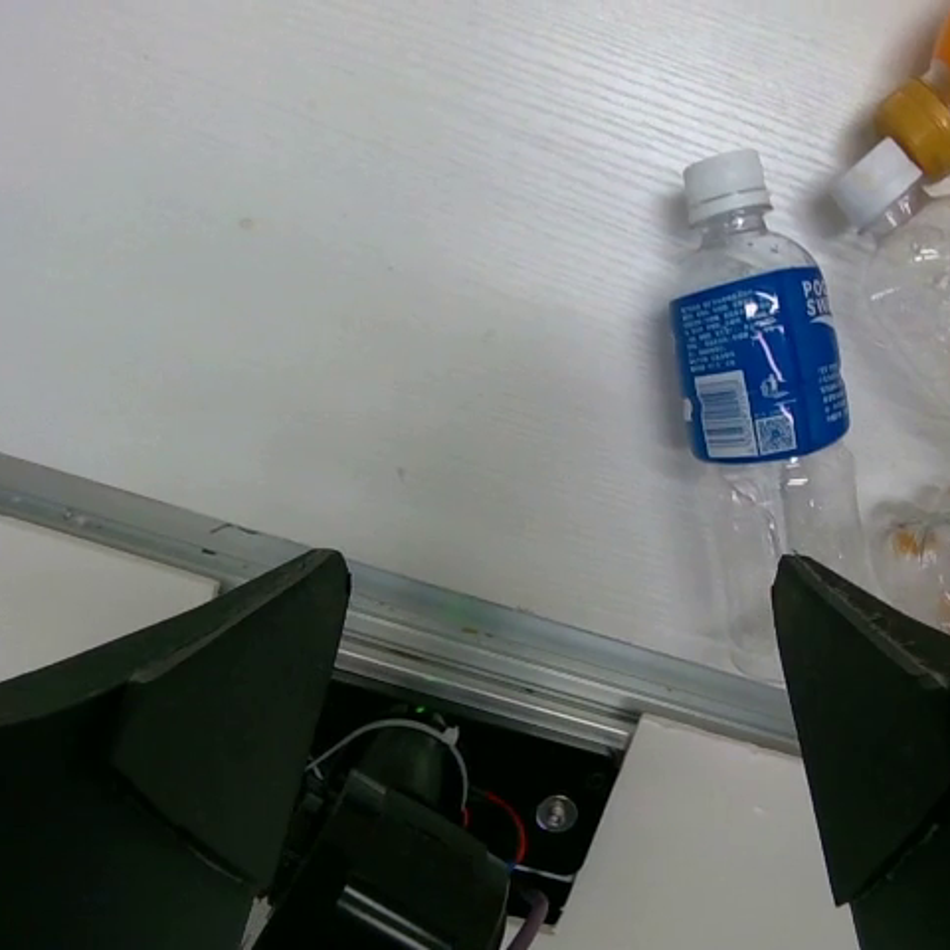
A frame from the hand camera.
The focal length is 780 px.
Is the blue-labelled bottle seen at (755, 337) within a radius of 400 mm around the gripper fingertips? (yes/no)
yes

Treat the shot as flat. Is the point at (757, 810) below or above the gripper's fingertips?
below

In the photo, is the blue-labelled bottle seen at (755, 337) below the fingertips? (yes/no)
no

